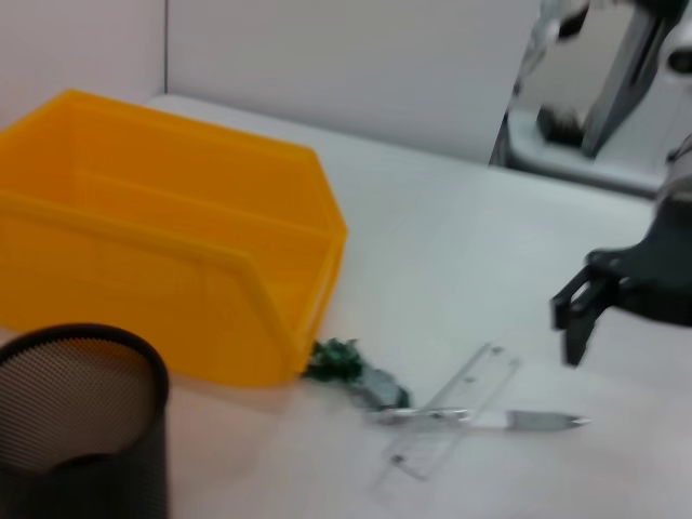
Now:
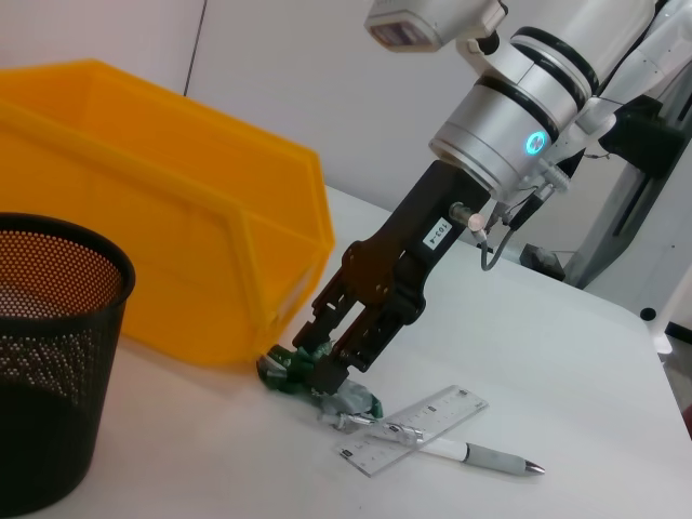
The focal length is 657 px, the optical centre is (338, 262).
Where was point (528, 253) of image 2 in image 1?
[544, 117]
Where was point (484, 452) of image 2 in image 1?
[527, 416]
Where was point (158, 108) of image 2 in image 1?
[145, 130]
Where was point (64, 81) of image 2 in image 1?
[45, 125]
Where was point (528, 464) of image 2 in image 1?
[570, 419]
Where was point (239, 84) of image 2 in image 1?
[217, 40]
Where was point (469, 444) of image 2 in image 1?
[512, 412]
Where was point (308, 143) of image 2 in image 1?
[301, 89]
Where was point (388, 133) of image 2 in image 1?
[381, 65]
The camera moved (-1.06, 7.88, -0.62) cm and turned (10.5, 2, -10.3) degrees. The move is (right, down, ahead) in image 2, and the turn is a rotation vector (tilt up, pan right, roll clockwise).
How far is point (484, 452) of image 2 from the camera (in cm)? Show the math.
Match in image 1: (527, 416)
Lens distortion: small
With the camera's turn undone = (527, 416) rotated by (-10.5, -2, 10.3) degrees = (471, 580)
Disparity in y = 580 - 452 = 128 px
Pixels from centre = 580 - 262 = 318 px
Depth = (focal length · move down - pixels from centre · move ahead) / disparity = (657 · 7.88 - 318 · (-0.62)) / 128 = (5177.16 - (-197.16)) / 128 = 5374.32 / 128 = 42.0 cm
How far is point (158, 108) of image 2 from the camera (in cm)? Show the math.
Match in image 1: (145, 130)
Lens distortion: small
With the camera's turn undone = (145, 130) rotated by (-10.5, -2, 10.3) degrees = (141, 217)
Disparity in y = 217 - 108 = 109 px
Pixels from centre = 217 - 262 = -45 px
Depth = (focal length · move down - pixels from centre · move ahead) / disparity = (657 · 7.88 - (-45) · (-0.62)) / 109 = (5177.16 - 27.9) / 109 = 5149.26 / 109 = 47.2 cm
